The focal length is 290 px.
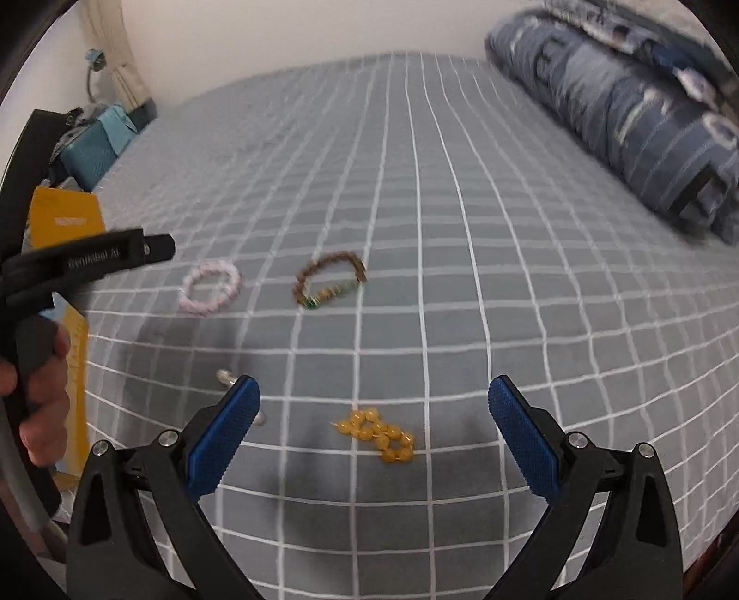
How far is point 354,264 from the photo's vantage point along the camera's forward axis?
9.94 inches

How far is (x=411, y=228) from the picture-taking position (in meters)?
0.283

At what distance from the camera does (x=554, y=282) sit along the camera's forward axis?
22.6cm

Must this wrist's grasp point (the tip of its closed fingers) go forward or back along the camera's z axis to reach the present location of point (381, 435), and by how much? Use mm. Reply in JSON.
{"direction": "forward", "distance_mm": 42}

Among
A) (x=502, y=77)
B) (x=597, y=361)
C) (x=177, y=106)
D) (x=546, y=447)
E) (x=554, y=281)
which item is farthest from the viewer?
(x=177, y=106)

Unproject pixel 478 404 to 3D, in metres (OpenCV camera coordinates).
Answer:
(0.070, 0.072, 0.179)

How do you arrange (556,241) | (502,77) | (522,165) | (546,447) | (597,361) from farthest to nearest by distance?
1. (502,77)
2. (522,165)
3. (556,241)
4. (597,361)
5. (546,447)

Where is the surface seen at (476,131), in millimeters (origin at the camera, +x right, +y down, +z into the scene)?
(188, -320, 446)

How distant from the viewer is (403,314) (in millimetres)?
223

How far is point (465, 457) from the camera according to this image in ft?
0.523

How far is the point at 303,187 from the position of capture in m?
0.355

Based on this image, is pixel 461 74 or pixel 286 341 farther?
pixel 461 74

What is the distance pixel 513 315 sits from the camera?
8.41 inches

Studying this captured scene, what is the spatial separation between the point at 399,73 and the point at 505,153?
0.515 meters

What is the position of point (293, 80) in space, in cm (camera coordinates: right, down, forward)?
(-27.9, -73.0, 70.1)

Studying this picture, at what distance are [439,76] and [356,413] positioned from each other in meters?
0.871

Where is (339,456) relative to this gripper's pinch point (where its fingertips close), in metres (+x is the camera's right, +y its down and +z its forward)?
(-0.026, 0.066, 0.037)

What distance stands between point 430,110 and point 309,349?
578 mm

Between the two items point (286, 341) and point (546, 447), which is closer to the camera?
point (546, 447)

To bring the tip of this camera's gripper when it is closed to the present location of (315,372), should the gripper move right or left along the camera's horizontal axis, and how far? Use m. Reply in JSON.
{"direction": "left", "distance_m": 0.046}

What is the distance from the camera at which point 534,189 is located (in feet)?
1.047

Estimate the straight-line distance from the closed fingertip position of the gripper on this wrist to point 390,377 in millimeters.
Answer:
69

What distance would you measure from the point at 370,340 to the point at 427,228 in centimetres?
13.6

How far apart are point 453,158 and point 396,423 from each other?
373 mm

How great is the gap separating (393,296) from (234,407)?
0.166 metres

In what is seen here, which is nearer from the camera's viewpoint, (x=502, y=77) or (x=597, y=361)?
(x=597, y=361)

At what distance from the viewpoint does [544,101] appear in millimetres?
510
